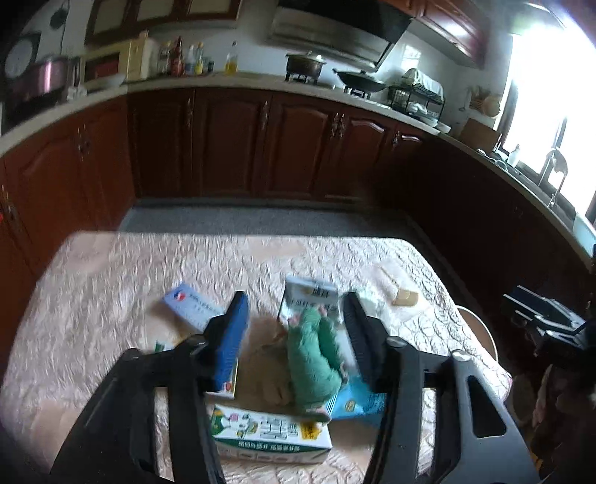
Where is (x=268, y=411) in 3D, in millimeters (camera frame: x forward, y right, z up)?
(209, -30, -191)

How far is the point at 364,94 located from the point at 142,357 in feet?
5.71

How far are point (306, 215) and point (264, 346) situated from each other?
1296mm

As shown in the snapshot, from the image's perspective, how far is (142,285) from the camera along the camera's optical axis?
301 mm

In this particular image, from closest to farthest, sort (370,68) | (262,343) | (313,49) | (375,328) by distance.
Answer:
(375,328)
(262,343)
(313,49)
(370,68)

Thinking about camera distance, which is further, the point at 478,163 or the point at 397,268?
the point at 478,163

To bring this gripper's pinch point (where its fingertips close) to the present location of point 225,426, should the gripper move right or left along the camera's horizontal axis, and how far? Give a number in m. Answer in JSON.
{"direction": "left", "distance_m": 0.066}

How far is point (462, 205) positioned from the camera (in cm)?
120.8

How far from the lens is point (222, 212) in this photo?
53.11 inches

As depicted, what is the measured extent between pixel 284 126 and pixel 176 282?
1.09m

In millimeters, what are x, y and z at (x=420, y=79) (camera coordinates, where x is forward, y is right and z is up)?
(1312, 1032, 1351)

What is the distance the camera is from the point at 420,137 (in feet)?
4.37

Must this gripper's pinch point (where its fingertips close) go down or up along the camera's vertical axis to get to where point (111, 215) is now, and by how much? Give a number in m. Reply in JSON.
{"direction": "up", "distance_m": 0.175}

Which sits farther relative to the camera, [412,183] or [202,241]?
[412,183]

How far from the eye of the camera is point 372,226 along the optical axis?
159.3 cm

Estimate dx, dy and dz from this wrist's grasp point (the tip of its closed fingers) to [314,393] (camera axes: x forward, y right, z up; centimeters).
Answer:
(6.3, 2.0, -11.5)

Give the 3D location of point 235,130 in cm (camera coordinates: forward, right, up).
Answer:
(109.5, -31.8, 60.4)

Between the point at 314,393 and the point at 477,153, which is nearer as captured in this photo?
the point at 314,393

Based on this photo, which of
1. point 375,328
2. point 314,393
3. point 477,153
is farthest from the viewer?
point 477,153

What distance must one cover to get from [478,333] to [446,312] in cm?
29.5

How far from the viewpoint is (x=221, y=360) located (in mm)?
71

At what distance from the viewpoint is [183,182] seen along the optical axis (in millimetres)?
1212

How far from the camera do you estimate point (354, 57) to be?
1.30 m

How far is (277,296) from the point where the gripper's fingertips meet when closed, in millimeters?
226

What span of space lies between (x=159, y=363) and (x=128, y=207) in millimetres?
1399

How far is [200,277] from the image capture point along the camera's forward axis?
343mm

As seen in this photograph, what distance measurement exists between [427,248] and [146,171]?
76.81 inches
